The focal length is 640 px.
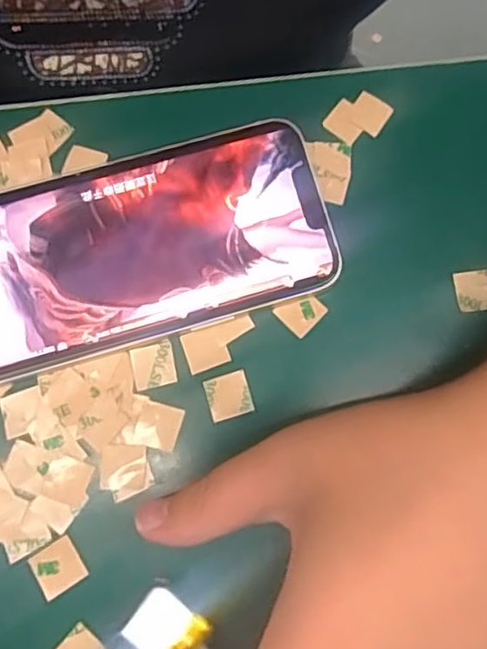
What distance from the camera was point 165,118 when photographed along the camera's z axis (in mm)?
283

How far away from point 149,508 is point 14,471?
0.175 ft

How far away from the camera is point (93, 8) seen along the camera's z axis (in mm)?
250

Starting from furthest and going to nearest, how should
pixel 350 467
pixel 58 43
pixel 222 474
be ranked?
pixel 58 43, pixel 222 474, pixel 350 467

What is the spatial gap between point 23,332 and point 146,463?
6.4 centimetres

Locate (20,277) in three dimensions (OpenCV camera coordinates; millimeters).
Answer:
(-80, -19, 241)

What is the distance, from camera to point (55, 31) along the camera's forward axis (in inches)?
10.21

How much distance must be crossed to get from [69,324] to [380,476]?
0.123m

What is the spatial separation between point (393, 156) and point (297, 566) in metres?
0.155

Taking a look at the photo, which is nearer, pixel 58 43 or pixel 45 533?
pixel 45 533

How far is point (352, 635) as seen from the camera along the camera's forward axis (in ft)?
0.555

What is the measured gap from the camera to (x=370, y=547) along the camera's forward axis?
17.3cm

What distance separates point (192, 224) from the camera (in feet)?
0.783

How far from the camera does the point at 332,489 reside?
0.184 m

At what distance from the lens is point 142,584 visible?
0.229 meters

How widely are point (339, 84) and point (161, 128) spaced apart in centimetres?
8.4

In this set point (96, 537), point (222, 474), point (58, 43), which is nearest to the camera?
point (222, 474)

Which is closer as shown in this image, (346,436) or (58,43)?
(346,436)

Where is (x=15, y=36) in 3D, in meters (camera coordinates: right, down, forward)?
(-0.095, -0.122, 0.262)

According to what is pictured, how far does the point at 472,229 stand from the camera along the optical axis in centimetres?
23.8

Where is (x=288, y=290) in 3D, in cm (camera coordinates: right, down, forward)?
(1.7, -1.4, 23.3)

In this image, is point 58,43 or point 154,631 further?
point 58,43
